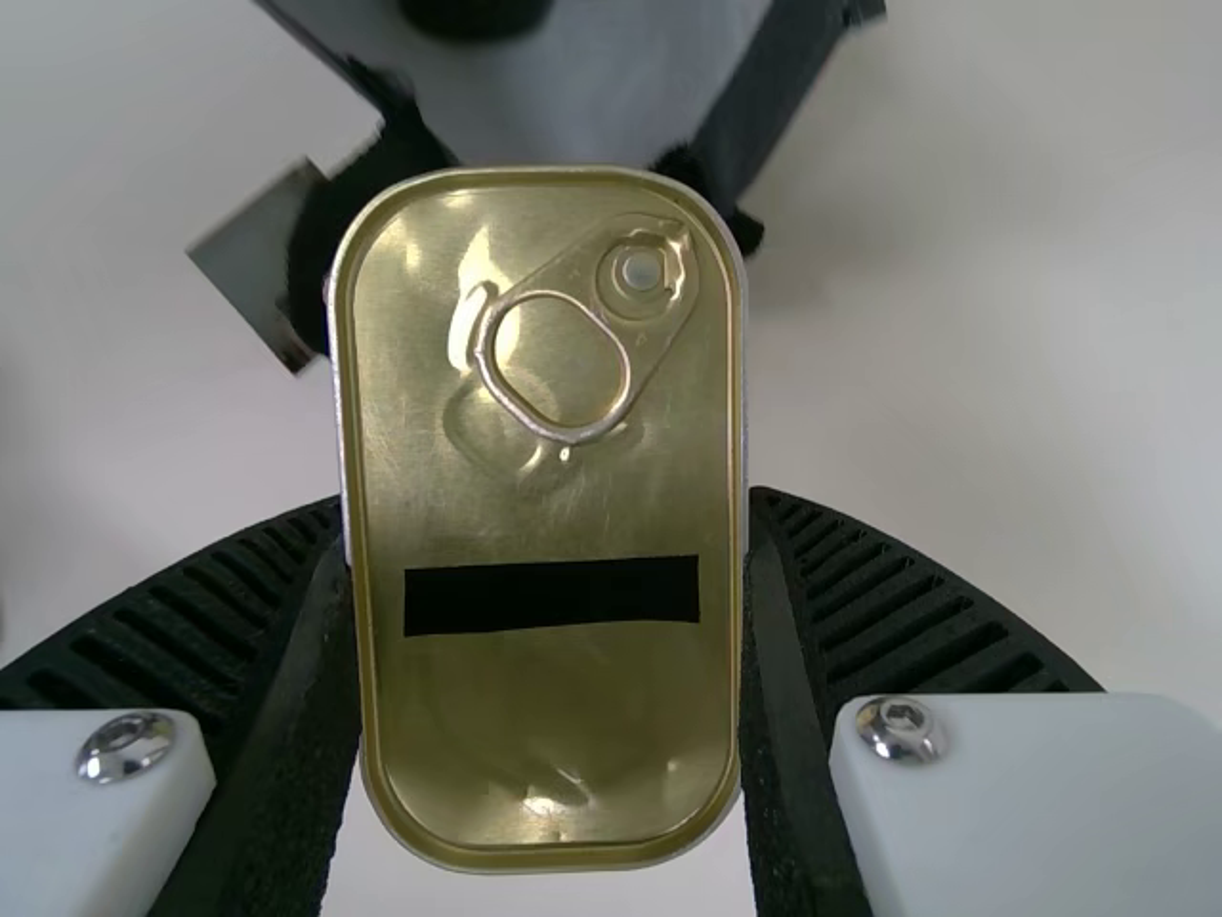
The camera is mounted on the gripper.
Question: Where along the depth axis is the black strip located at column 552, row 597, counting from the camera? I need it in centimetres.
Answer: Roughly 10.4 centimetres.

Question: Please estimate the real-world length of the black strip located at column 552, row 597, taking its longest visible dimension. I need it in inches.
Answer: Roughly 1.6 inches.

